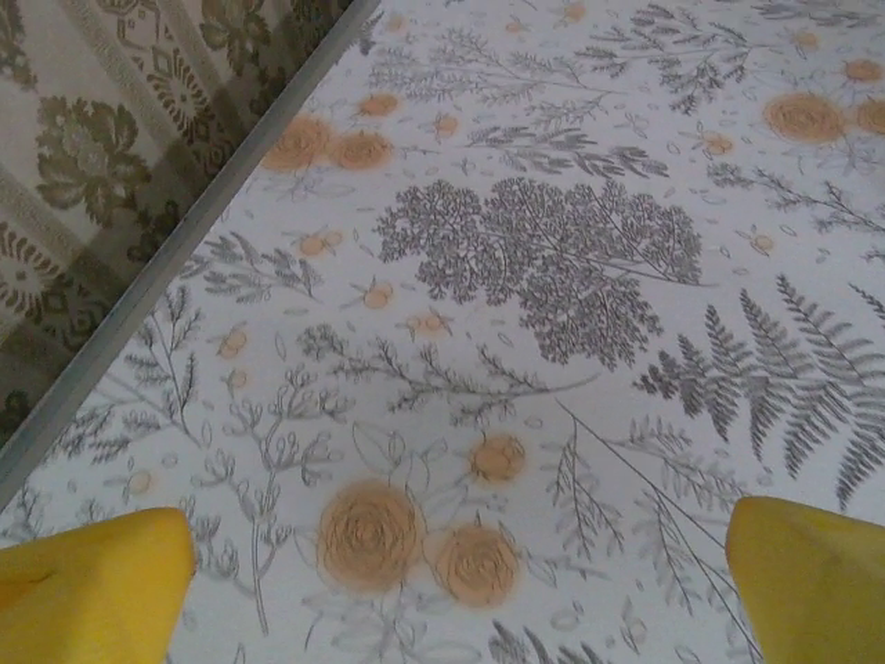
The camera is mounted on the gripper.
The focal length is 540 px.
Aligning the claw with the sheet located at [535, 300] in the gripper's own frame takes 38 millimetres right and 22 millimetres down.
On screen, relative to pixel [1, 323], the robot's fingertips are lower.
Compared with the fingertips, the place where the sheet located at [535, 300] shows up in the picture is higher.
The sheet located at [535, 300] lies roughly 163 millimetres from the fingertips.
